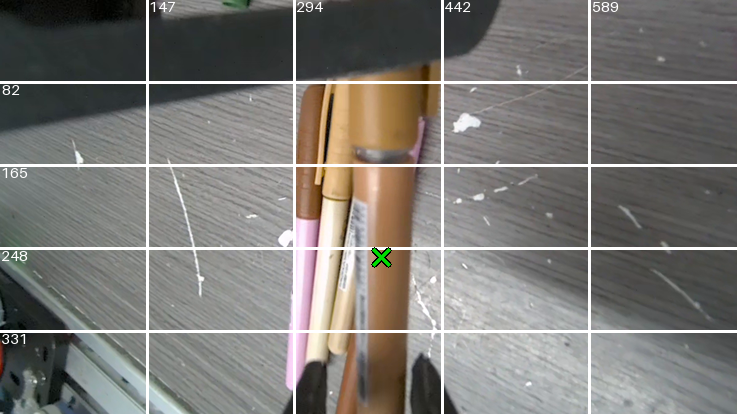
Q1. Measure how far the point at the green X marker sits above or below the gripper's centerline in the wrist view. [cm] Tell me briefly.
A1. Should be 3.3cm up.

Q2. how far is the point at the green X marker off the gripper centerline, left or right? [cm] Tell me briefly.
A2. Probably 0.3cm to the right.

